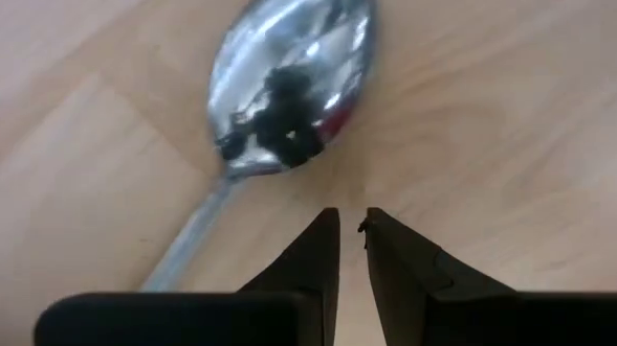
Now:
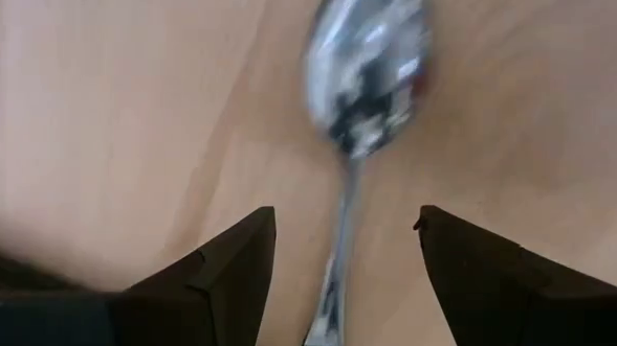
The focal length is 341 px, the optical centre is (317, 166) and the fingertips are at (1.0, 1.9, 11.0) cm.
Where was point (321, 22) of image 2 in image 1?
[261, 5]
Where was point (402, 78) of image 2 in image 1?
[323, 109]
